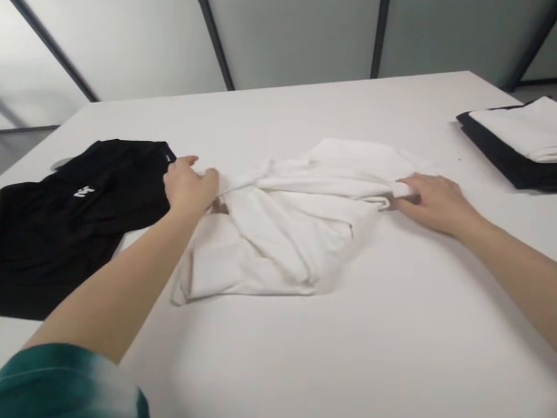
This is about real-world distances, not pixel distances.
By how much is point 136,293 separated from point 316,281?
7.86 inches

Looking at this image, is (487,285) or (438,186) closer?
(487,285)

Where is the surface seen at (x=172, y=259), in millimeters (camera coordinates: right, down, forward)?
(-130, 79, 388)

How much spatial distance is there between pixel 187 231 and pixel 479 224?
0.377 meters

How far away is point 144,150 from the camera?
66.6 cm

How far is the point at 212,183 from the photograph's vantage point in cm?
45.4

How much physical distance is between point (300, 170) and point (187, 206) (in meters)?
0.219

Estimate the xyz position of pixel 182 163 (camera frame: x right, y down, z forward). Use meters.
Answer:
(-0.152, -0.097, 0.460)

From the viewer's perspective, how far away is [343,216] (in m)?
0.436

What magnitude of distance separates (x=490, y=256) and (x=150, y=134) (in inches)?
29.04

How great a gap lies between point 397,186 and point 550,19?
230.6 cm

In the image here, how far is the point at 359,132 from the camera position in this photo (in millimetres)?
624

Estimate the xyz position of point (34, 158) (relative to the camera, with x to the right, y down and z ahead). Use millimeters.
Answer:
(-577, -159, 689)

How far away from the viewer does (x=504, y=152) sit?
0.493m

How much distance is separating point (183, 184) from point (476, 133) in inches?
21.90

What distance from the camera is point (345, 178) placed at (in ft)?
1.624

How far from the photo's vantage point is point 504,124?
51.7 cm

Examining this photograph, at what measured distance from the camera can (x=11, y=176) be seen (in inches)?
25.76

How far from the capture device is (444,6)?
1.430 m
